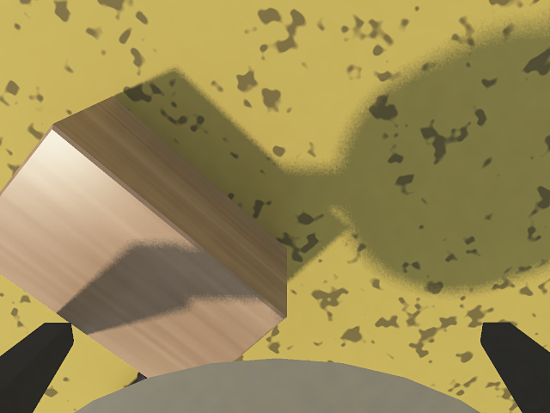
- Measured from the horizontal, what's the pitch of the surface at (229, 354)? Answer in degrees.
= 0
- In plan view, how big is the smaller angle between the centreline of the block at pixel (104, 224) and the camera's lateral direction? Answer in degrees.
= 44
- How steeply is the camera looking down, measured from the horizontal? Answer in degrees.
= 68
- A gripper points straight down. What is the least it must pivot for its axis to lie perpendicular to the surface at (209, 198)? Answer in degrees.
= 90
